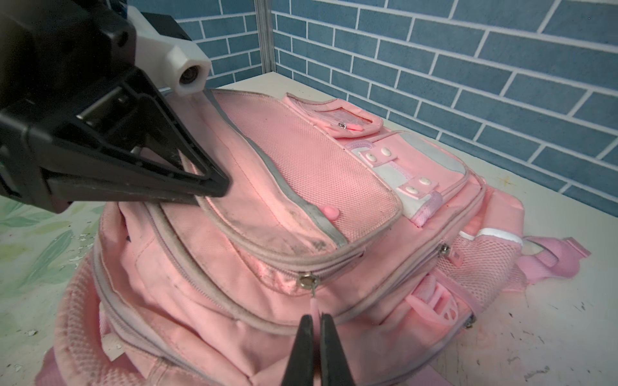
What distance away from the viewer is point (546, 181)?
0.383 meters

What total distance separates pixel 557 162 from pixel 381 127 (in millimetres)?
309

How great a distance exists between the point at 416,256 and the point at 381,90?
0.456 m

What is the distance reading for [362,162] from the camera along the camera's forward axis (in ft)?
0.730

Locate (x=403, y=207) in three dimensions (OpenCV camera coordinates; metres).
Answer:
(0.082, 0.005, 0.201)

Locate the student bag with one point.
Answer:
(301,200)

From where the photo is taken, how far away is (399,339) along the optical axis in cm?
14.1

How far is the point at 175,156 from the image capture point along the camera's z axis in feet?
0.471

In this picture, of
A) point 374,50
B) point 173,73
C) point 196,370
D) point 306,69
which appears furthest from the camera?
point 306,69

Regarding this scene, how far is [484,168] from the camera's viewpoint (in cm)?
38.7

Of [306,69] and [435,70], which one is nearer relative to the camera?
[435,70]

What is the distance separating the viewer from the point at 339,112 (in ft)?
1.114

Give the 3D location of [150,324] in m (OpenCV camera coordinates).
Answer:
(-0.093, 0.065, 0.122)

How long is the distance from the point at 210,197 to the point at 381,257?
12.3 cm

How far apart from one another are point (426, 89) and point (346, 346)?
48.3cm

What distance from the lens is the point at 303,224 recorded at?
0.461 ft

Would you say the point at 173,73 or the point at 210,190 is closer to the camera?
the point at 210,190

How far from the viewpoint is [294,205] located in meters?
0.150
